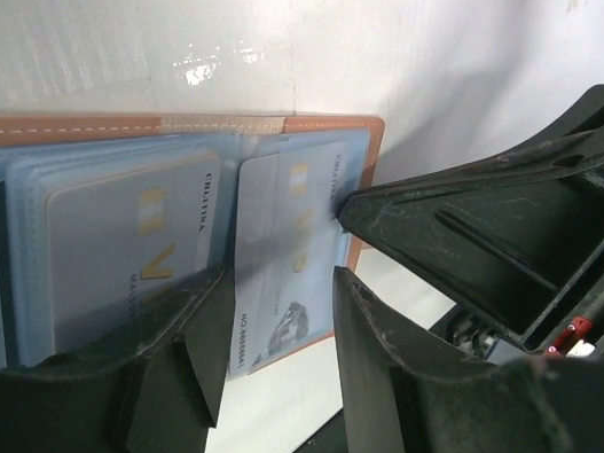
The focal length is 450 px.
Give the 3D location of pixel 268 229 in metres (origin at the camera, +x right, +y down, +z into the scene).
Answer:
(-0.012, 0.001, 0.156)

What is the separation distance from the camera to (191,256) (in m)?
0.133

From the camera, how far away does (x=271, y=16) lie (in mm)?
127

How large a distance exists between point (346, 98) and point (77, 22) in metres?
0.095

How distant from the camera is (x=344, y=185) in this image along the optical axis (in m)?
0.179

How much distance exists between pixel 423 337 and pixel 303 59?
0.096 metres

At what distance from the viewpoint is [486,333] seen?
40.1 centimetres

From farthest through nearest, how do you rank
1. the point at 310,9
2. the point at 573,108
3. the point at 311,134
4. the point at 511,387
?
the point at 573,108 → the point at 311,134 → the point at 310,9 → the point at 511,387

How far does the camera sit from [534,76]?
0.276m

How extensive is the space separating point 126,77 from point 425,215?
112 millimetres

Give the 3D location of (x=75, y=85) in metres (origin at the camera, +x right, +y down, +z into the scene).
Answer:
(-0.051, -0.031, 0.098)

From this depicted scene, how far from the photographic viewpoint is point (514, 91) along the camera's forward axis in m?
0.263

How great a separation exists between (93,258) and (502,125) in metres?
0.247

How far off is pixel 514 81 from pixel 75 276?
0.252m

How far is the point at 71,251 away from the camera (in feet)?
0.327

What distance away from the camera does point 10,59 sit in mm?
88

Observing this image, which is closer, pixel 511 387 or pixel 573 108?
pixel 511 387

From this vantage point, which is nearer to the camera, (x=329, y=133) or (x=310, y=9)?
(x=310, y=9)

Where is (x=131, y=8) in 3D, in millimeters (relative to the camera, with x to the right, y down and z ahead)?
(-39, -49, 100)

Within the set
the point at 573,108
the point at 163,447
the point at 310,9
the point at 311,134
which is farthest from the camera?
the point at 573,108

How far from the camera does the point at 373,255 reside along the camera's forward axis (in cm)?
22.4

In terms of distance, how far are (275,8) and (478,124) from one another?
0.524 ft

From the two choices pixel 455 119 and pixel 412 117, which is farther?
pixel 455 119
